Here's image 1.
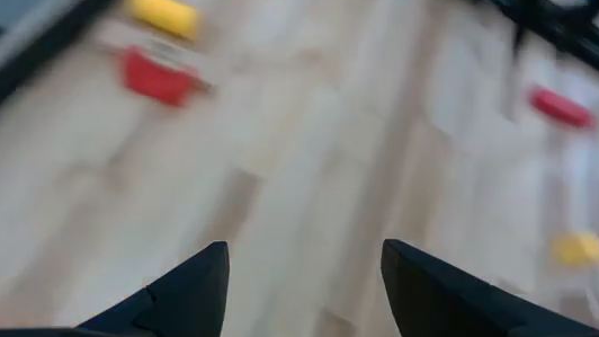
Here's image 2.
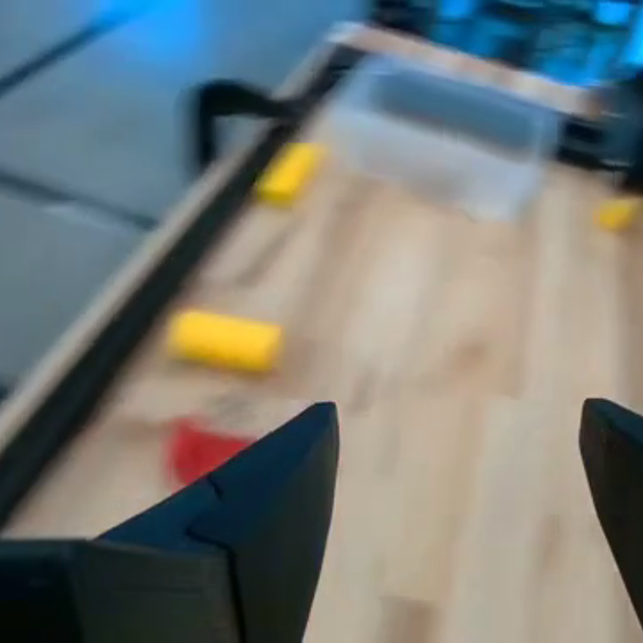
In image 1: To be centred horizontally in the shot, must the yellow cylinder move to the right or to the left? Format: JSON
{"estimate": "right"}
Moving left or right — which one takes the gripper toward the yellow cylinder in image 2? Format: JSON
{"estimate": "left"}
